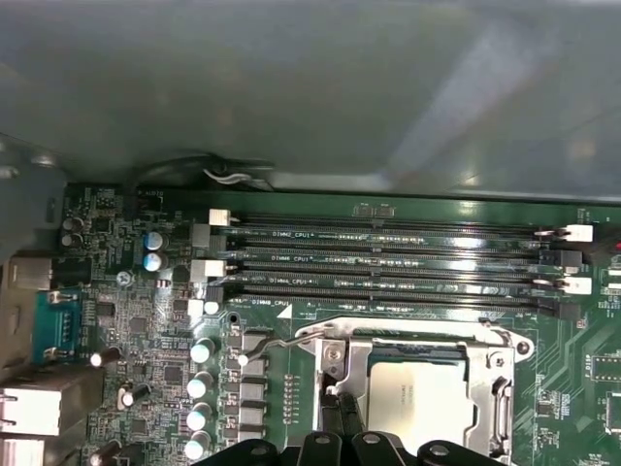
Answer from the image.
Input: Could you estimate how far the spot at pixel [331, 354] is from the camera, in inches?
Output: 6 inches
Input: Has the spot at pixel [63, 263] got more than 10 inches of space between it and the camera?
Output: No
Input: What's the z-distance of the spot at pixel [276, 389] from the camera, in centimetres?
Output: 17 centimetres
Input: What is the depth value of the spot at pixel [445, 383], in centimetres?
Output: 16 centimetres
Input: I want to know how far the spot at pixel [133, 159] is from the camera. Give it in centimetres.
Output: 14 centimetres
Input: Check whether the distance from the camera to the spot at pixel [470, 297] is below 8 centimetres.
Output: No
